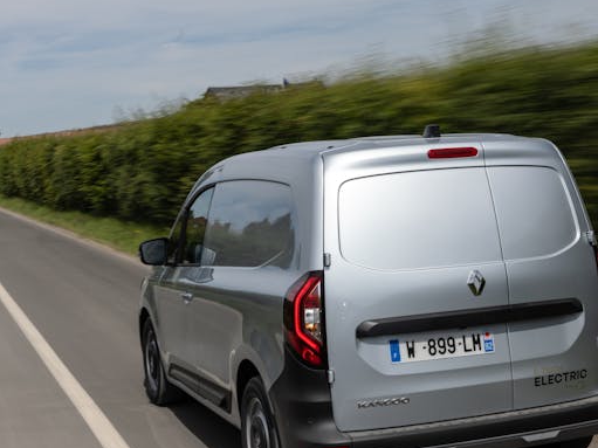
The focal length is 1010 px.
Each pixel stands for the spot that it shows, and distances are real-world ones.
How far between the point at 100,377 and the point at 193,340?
9.06ft

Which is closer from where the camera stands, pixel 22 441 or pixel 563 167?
pixel 563 167

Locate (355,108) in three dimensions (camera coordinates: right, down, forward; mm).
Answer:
(672, -1380, 12127)

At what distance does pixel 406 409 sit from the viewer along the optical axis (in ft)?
15.5

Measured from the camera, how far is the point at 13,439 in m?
6.98

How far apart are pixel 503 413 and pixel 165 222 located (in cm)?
1795

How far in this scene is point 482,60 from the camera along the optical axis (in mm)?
9372

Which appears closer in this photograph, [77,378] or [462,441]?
[462,441]

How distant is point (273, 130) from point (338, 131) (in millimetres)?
3116

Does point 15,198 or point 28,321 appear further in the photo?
point 15,198

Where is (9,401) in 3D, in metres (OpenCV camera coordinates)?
(-2.30, 1.42, 8.15)

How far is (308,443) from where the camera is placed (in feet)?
15.5

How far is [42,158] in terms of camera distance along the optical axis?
42.7 metres

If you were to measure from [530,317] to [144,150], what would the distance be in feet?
64.6

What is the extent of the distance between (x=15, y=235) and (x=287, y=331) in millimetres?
25650

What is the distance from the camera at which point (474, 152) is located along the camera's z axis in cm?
501

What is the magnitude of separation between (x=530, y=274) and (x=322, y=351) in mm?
1111

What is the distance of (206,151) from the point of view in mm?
18866

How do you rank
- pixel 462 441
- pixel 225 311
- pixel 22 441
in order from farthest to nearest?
pixel 22 441, pixel 225 311, pixel 462 441

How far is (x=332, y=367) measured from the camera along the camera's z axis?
4.70 metres

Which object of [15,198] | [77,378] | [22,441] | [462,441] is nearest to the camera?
[462,441]

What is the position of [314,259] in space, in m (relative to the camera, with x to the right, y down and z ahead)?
(0.07, 0.17, 4.80)

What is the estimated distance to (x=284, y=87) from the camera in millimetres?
16473
